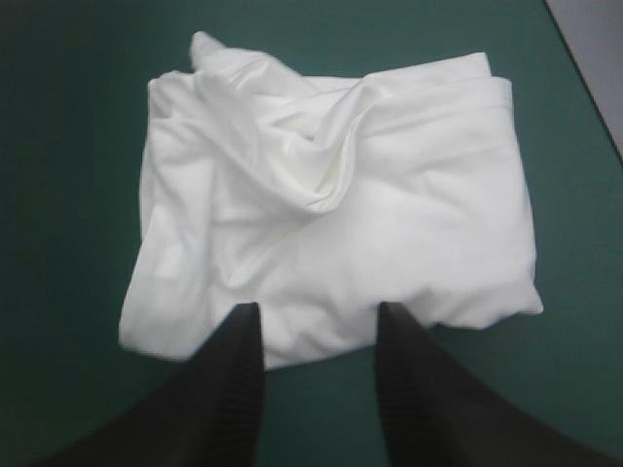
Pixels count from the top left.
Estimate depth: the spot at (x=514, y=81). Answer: 0.328 metres
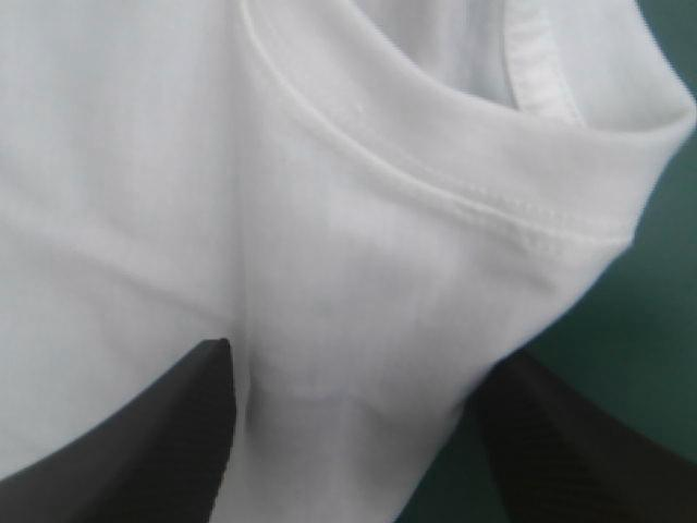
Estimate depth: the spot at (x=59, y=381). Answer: 0.145 metres
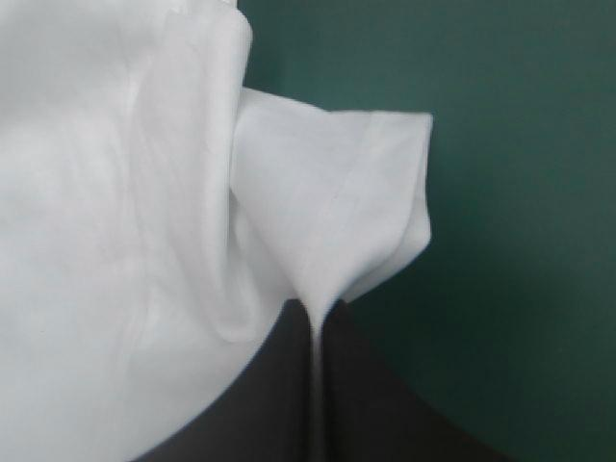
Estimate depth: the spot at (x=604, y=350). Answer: 0.162 metres
